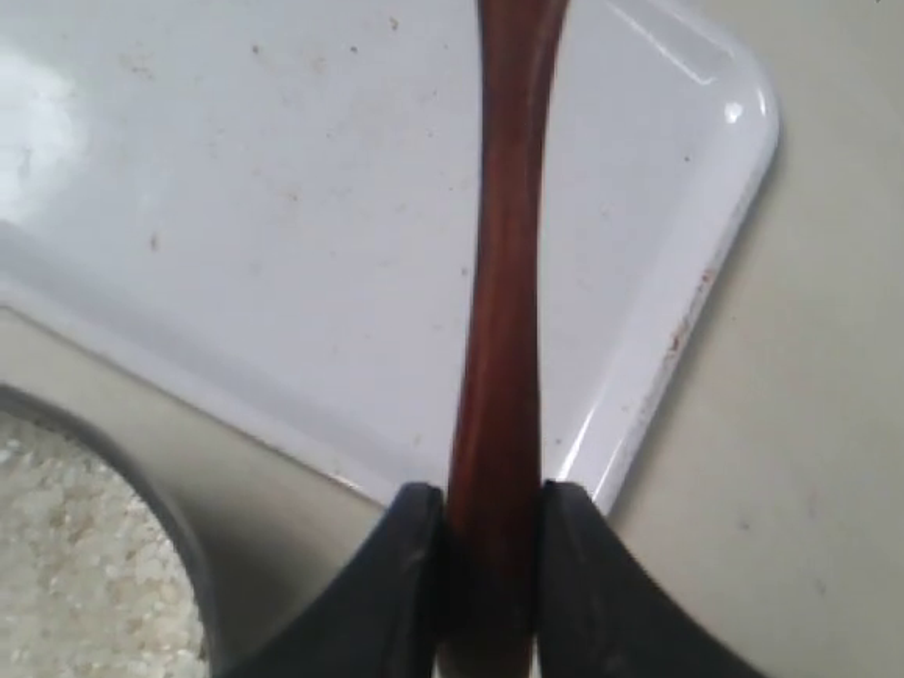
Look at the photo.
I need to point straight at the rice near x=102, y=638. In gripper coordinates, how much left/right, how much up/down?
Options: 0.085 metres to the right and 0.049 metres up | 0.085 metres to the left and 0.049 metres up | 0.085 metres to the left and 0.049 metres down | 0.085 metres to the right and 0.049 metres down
0.085 metres to the left and 0.049 metres down
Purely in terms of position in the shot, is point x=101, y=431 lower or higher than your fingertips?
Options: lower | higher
higher
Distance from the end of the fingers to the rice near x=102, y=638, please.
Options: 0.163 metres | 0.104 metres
0.104 metres
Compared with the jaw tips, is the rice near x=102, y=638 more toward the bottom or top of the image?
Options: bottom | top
bottom
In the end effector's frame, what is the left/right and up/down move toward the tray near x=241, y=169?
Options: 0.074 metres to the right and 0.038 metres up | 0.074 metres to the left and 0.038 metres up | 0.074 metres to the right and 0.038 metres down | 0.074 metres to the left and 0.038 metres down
0.074 metres to the left and 0.038 metres up
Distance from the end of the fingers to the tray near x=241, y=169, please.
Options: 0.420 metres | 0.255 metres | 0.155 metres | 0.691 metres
0.155 metres
